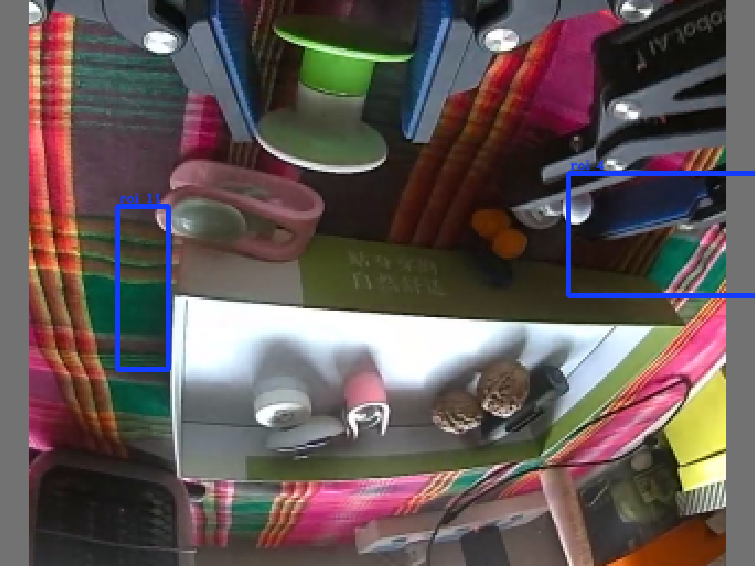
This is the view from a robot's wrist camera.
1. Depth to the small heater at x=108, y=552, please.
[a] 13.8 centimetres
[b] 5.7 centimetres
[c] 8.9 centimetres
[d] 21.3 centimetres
d
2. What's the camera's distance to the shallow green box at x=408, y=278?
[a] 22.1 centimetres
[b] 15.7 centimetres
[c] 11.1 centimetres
b
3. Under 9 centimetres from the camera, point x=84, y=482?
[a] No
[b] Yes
a
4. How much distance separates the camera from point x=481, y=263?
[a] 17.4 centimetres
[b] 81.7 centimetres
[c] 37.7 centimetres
a
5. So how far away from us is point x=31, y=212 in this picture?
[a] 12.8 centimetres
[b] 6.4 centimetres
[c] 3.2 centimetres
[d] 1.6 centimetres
a
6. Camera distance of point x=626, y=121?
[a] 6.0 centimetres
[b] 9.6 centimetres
b
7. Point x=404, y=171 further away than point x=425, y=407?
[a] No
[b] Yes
a
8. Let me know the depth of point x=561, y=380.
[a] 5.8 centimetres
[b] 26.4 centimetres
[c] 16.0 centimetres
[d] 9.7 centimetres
b
